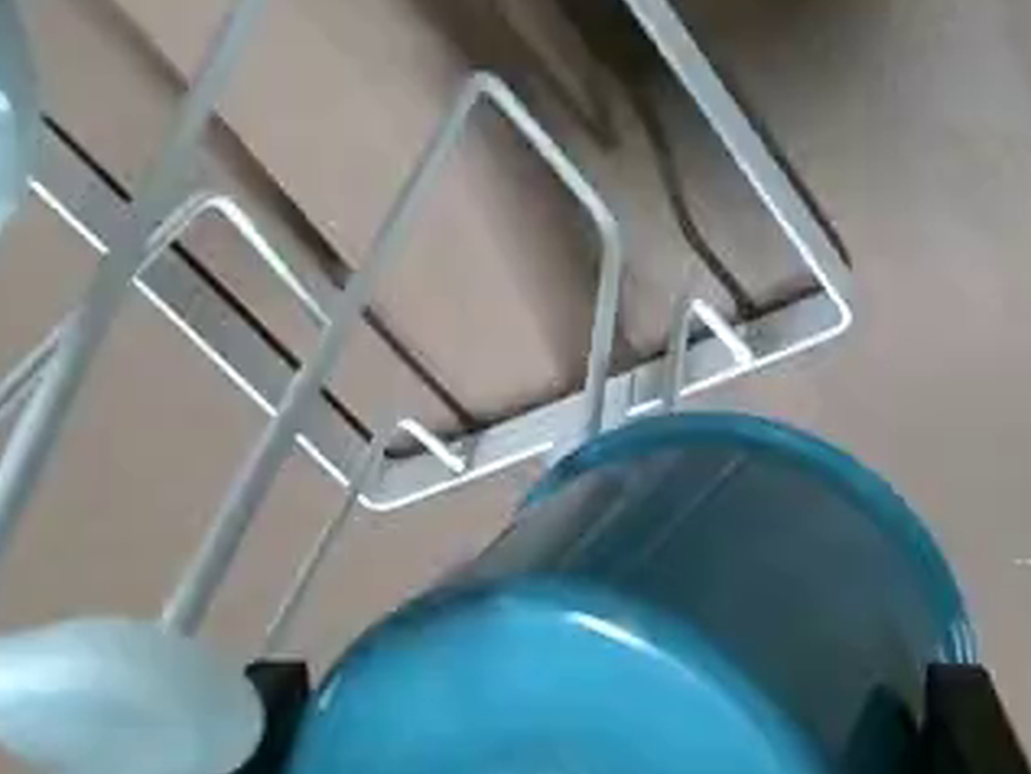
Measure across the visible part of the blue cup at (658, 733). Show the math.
Physical size ≈ 6.5 cm
Edges: (300, 733), (915, 733)
Size in pixels = 915 - 300 = 615 px
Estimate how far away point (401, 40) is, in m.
0.235
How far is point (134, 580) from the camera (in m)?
0.351
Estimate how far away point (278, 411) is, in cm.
27.3
